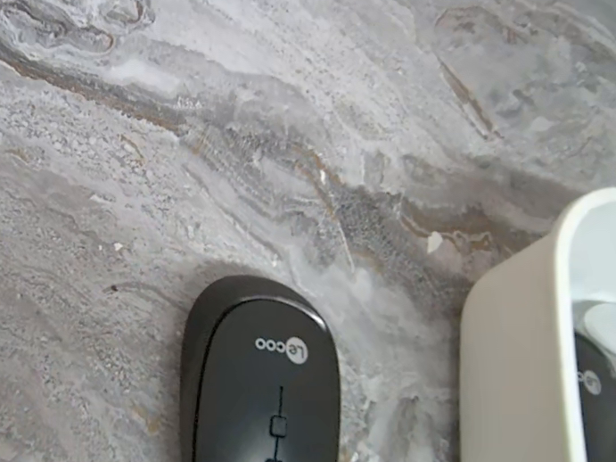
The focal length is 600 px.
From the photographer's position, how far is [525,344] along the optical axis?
253 millimetres

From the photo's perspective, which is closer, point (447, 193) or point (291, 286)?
point (291, 286)

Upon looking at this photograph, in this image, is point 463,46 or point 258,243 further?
point 463,46

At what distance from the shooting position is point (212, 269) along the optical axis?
254 mm

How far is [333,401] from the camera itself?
0.229 m

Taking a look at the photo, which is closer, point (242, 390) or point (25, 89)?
point (242, 390)

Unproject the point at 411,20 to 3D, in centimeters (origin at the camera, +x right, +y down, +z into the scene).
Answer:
(5.2, -11.1, 37.6)

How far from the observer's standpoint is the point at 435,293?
308 mm

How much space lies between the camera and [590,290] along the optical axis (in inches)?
13.18

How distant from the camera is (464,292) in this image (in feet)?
1.039

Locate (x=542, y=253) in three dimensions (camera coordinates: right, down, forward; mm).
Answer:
(80, 8, 260)

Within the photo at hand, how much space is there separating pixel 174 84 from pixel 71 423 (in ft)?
0.506

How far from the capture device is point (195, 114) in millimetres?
280

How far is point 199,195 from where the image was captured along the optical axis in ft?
0.870

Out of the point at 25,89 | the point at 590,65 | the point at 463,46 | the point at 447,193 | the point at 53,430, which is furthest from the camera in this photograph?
the point at 590,65

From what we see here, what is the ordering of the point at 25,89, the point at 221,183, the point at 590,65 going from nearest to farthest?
the point at 25,89
the point at 221,183
the point at 590,65

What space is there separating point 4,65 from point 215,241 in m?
0.119

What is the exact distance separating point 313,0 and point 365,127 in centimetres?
7.5

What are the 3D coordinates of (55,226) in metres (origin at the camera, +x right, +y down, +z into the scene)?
(-0.101, -0.002, 0.225)

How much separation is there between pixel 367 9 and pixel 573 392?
0.718 ft

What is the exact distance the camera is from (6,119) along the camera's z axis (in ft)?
0.759

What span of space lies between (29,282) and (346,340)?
0.137 metres

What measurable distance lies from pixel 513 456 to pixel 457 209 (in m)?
0.127
